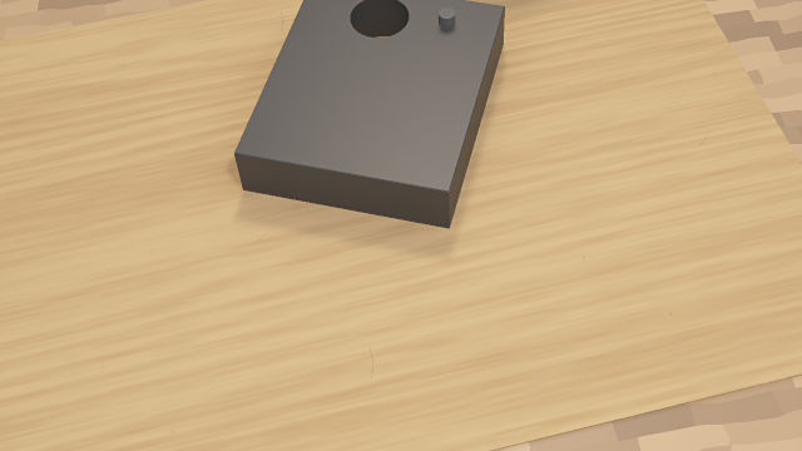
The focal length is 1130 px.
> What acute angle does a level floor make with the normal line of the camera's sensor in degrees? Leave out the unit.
53
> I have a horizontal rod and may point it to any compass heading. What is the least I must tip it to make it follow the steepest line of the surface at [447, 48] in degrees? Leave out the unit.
0
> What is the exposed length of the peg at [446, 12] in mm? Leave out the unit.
7
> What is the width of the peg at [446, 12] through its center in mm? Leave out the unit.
9
